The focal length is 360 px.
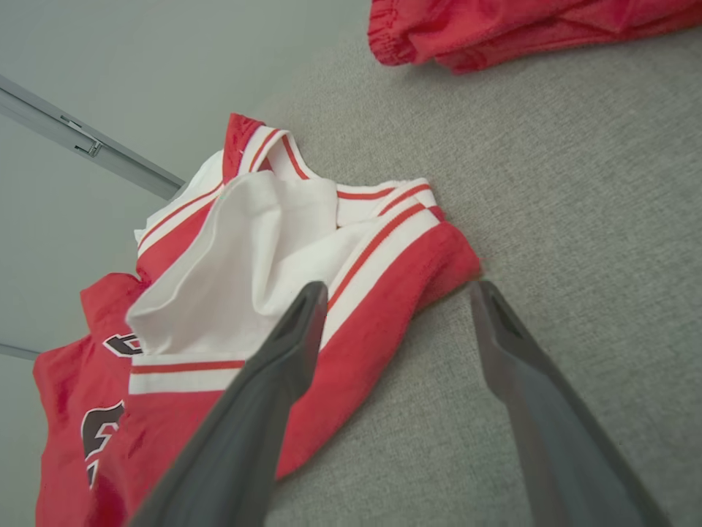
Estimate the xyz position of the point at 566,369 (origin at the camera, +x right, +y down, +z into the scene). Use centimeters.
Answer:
(6.3, 3.1, 10.1)

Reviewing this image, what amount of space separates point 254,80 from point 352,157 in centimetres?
54.9

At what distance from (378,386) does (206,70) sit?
67.3 cm

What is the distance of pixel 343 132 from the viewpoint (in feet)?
0.721

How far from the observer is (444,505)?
0.113 meters

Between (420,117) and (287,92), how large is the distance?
0.154 m

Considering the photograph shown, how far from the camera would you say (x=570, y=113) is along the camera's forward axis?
0.423 ft

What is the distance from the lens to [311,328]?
9.0 centimetres

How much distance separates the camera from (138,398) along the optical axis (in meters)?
0.165

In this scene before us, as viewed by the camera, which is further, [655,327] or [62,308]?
[62,308]

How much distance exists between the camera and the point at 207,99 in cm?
67.4

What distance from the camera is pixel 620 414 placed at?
0.090 meters

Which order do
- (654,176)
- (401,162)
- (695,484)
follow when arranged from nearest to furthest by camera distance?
(695,484) < (654,176) < (401,162)

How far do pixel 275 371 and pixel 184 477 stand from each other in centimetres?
2.4

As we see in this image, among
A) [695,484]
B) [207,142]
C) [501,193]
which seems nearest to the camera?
[695,484]

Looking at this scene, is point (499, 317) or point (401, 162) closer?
point (499, 317)

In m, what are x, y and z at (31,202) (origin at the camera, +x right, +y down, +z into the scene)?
(-0.668, -0.128, 0.794)

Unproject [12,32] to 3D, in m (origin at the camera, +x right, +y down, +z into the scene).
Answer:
(-0.516, -0.351, 0.560)

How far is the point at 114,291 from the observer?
28.2 cm

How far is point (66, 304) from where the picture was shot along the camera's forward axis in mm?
1077

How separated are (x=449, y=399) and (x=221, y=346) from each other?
107 millimetres

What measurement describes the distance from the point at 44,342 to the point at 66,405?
45.53 inches

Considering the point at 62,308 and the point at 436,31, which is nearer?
the point at 436,31
